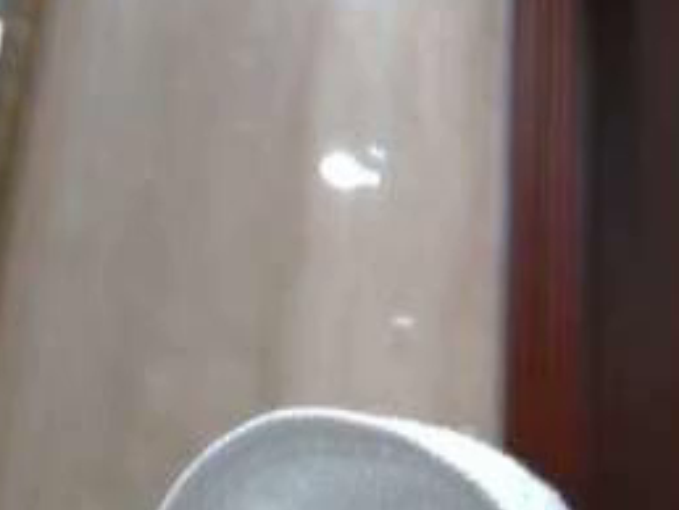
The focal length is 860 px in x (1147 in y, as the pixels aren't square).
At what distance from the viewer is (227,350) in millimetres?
780

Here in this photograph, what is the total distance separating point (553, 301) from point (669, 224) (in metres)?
0.193

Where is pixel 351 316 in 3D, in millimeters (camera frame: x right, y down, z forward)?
(13, 41, 762)

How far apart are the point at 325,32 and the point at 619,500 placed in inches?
17.02

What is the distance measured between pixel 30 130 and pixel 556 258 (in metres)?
0.449

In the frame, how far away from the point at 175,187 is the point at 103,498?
0.716ft

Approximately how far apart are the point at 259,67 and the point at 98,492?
0.324 meters

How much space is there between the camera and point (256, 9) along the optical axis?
88.1 centimetres

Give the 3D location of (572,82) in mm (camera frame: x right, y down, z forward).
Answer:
(190, -106, 689)

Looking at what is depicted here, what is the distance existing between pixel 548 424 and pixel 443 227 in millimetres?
176

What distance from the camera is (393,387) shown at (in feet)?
2.400

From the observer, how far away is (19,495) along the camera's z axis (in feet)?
2.556

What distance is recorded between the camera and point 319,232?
79.3 centimetres

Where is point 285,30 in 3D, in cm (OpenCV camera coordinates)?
(-4.7, -16.2, 86.6)

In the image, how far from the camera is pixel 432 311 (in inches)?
29.32

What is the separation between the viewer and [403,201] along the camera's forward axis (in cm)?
78.3

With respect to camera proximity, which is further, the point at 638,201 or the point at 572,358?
the point at 638,201

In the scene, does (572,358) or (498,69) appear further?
(498,69)

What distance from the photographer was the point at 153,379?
2.583ft

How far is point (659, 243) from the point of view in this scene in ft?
2.626
